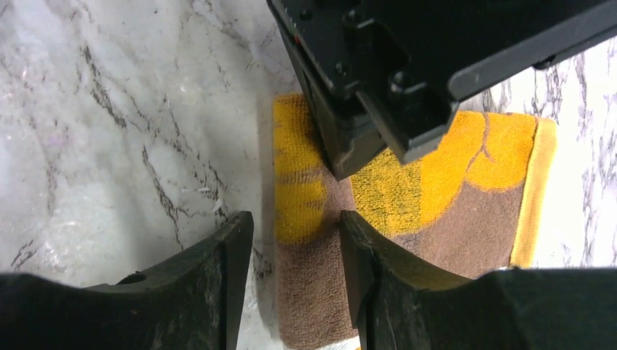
Operator: what is distance of the surface at [218, 287] to the camera
[A] 220 mm
[B] 340 mm
[C] 92 mm
[D] 142 mm
Robot: [C]
Operator: What distance separates the surface at [122, 200] from the camera?
[A] 127 mm
[B] 197 mm
Robot: [A]
Operator: Please determine whether the surface at [25, 200] is closer to the camera than the surface at [225, 63].
[A] No
[B] Yes
Robot: [B]
